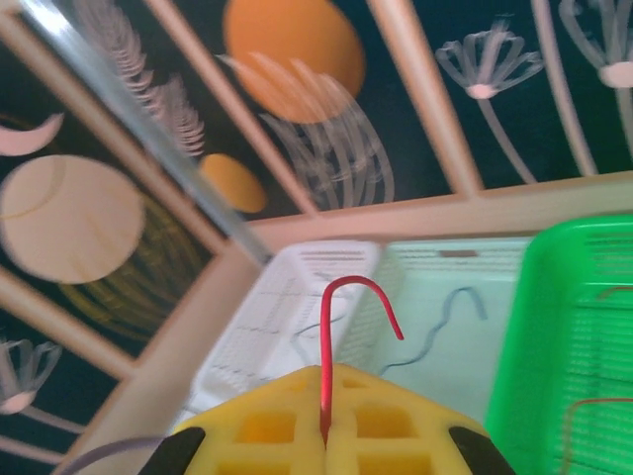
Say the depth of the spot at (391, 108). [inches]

23.0 inches

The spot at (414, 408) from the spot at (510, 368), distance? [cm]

42.2 centimeters

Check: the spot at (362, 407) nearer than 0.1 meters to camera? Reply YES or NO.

YES

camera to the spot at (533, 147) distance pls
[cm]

53.2 centimeters

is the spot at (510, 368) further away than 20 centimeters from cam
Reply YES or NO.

YES

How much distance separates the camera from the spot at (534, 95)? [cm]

48.0 centimeters

